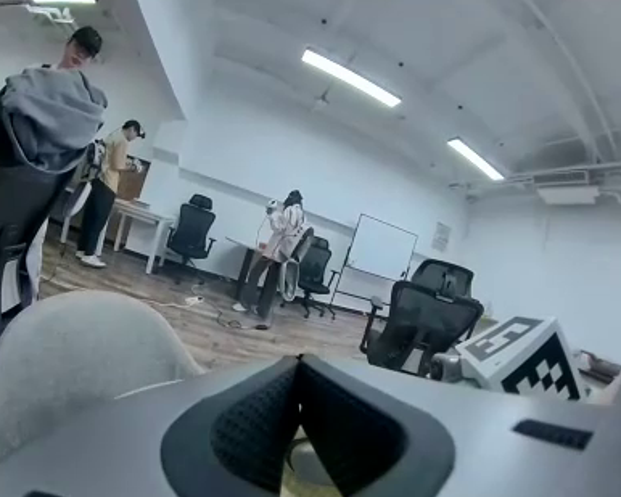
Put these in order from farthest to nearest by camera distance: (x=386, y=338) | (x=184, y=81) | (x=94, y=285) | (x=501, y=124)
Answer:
1. (x=501, y=124)
2. (x=184, y=81)
3. (x=94, y=285)
4. (x=386, y=338)

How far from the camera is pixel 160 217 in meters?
2.370

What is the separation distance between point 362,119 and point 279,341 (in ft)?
10.076

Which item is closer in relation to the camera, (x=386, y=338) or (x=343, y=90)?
(x=386, y=338)

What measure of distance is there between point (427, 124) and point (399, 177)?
0.960 meters

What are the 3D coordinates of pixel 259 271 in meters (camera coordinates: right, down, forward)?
(-0.541, 0.243, 2.543)

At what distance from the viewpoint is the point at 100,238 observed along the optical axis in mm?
2157

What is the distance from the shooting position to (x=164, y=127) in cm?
259.1

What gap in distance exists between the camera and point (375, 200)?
373.8 cm

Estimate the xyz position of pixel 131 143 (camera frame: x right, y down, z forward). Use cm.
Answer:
(-237.3, -139.3, 259.3)

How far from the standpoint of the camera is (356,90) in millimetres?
2868

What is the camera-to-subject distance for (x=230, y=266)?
320.7cm

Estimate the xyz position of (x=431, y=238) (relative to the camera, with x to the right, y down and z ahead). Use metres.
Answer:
(2.221, -0.171, 4.190)

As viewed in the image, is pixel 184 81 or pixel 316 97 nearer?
pixel 184 81

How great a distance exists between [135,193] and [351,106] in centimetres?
317.8

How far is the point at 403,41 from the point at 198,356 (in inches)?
130.25

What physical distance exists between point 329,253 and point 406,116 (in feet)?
7.509

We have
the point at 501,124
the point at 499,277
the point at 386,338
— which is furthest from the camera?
the point at 499,277

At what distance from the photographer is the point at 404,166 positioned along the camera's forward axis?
150.84 inches

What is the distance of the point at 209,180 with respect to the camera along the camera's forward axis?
9.912 ft

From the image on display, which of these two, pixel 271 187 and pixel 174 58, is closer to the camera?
pixel 174 58

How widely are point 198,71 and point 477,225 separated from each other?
524.6cm

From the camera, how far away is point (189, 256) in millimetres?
2625
